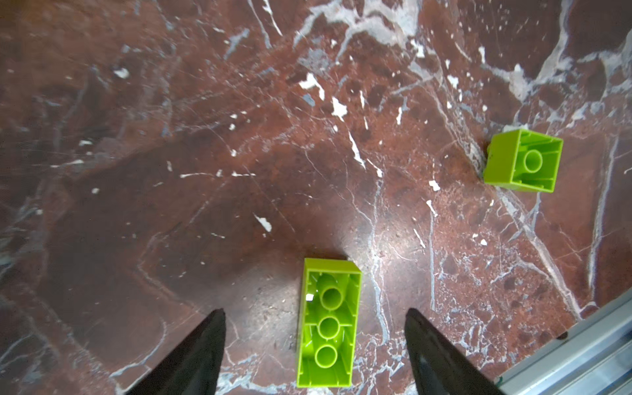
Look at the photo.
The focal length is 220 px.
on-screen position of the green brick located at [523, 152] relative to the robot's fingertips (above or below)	Above
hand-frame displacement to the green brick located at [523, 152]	Right 13.2cm, up 4.8cm and forward 7.2cm
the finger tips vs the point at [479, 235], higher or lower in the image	Lower
